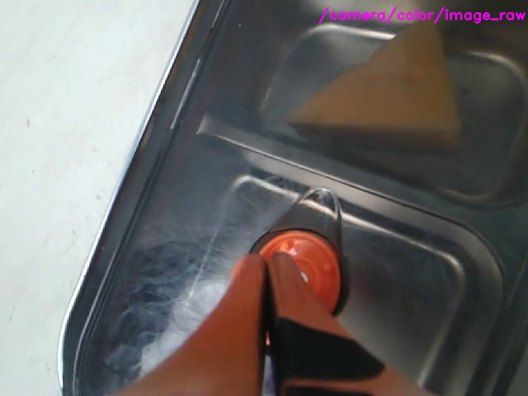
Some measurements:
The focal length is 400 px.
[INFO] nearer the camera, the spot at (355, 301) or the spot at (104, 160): the spot at (355, 301)
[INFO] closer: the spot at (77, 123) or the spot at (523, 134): the spot at (523, 134)
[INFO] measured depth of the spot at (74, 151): 257 mm
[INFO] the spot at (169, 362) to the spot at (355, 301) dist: 123 mm
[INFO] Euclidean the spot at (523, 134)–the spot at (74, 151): 241 mm
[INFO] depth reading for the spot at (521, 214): 158 mm
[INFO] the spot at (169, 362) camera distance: 68 mm
